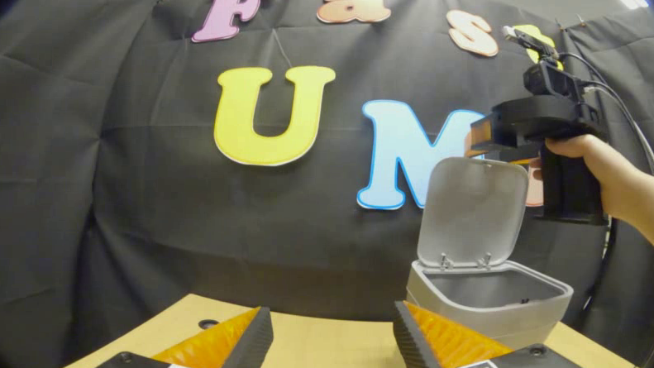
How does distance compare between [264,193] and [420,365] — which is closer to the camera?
[420,365]

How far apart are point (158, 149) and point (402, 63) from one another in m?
0.789

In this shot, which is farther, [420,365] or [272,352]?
[272,352]

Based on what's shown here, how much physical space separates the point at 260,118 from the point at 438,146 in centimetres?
48.7

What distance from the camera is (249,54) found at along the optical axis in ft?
2.309

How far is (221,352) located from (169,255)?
777 millimetres

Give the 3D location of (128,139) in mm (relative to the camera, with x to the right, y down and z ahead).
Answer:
(-682, -182, 713)

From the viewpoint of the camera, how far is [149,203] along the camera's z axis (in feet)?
2.296

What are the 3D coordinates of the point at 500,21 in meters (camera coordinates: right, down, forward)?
(0.580, -0.633, 0.578)

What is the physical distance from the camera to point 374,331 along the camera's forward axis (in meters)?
0.607

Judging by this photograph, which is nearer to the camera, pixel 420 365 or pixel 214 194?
pixel 420 365

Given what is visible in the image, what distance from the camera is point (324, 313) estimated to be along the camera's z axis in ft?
2.193

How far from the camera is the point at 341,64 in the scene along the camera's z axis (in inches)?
26.86

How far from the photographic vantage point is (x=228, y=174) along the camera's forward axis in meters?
0.684

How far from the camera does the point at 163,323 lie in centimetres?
48.1

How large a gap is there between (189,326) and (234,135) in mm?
591

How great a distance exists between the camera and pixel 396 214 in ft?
2.166
